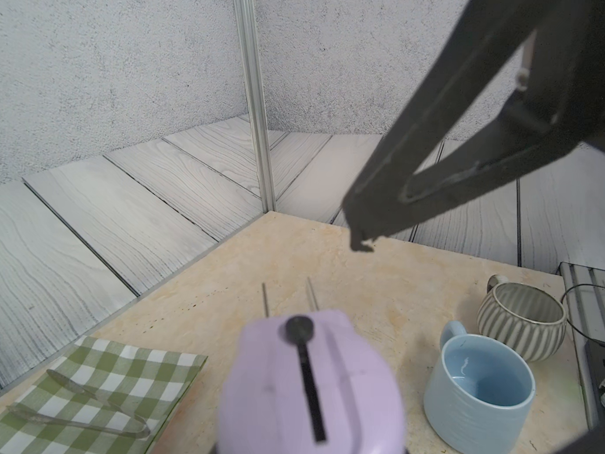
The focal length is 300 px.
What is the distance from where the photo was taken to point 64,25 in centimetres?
45.0

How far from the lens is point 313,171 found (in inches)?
31.27

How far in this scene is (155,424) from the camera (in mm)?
335

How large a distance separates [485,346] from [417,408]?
10.9 cm

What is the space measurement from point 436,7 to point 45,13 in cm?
61.2

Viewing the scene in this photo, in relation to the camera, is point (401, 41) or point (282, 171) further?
point (282, 171)

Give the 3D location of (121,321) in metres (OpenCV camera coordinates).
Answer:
(-0.318, 0.156, 0.500)

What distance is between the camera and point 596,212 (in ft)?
1.81

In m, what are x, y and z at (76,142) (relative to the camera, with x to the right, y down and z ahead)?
(-0.362, -0.125, 0.481)

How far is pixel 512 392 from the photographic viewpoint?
0.31 meters

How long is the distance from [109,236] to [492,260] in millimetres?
745

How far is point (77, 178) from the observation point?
482 mm

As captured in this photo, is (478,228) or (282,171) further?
(282,171)

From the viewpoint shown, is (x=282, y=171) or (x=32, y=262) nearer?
(x=32, y=262)

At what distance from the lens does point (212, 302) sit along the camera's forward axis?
53.3cm

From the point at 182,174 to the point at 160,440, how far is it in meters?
0.47

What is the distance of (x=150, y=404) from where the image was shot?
0.36m
